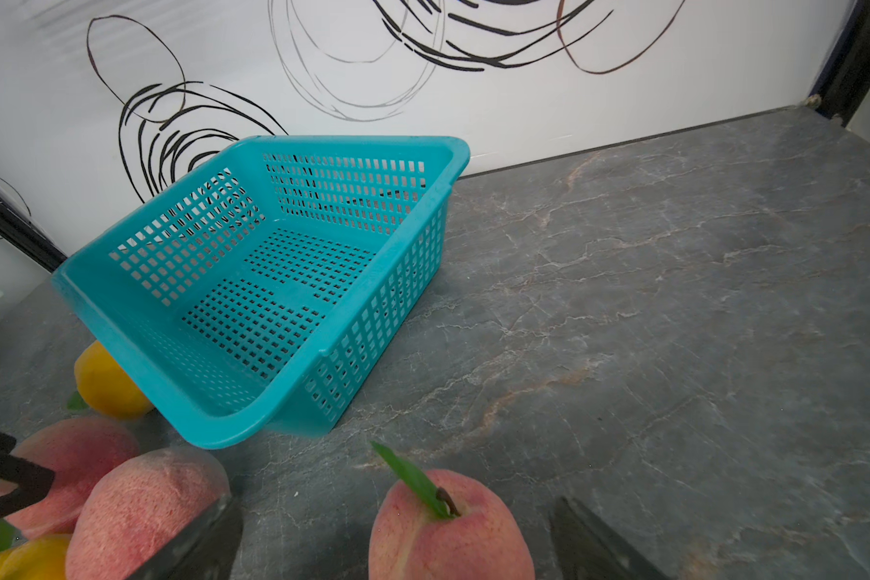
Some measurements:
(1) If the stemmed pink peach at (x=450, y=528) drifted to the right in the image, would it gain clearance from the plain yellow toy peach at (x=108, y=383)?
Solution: Yes
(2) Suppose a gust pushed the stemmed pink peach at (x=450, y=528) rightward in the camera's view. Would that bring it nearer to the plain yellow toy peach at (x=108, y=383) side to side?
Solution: No
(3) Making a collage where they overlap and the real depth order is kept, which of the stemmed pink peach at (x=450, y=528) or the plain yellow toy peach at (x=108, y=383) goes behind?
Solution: The plain yellow toy peach
